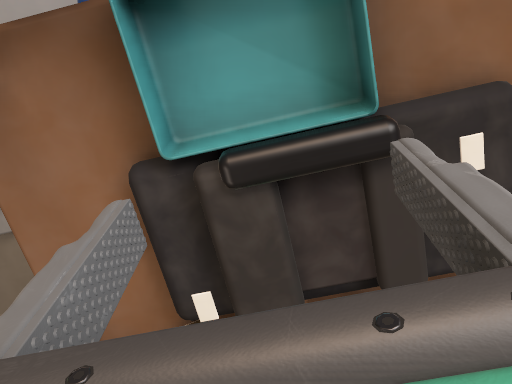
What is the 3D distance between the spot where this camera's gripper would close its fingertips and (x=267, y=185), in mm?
205

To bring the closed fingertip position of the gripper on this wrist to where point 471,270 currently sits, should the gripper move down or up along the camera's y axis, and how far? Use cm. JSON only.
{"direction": "down", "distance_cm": 1.8}

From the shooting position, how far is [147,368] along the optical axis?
0.069 metres

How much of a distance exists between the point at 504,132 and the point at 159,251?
353mm

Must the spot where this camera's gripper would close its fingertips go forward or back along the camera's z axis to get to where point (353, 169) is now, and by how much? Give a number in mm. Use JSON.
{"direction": "forward", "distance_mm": 212}

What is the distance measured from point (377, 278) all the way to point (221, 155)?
0.204 metres

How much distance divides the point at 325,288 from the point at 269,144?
0.597 ft

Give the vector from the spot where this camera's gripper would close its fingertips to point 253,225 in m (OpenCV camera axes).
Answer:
(-0.005, 0.030, 0.219)

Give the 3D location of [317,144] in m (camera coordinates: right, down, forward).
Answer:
(0.052, -0.040, 0.364)

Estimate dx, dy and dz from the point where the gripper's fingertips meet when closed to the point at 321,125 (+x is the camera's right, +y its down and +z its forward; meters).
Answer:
(0.055, -0.060, 0.196)

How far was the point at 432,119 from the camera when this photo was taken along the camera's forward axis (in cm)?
39.3

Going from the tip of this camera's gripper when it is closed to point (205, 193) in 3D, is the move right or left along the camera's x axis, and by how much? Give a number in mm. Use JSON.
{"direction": "left", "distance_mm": 49}

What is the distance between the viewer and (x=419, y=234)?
411mm

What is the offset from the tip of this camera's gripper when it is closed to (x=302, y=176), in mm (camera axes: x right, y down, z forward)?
(40, -16, 216)

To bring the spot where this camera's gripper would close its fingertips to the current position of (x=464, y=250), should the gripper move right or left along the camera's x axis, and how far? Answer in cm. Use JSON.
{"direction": "right", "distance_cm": 5.3}

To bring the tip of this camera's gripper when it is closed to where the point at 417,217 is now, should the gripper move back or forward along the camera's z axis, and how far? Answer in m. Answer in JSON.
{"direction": "back", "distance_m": 0.032}

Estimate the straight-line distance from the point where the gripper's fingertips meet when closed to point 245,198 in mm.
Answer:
209

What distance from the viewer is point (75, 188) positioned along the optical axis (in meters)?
0.462

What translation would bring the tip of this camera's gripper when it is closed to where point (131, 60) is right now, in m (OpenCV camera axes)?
(-0.107, -0.112, 0.178)

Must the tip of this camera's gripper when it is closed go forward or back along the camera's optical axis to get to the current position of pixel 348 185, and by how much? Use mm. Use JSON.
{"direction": "forward", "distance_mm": 218}
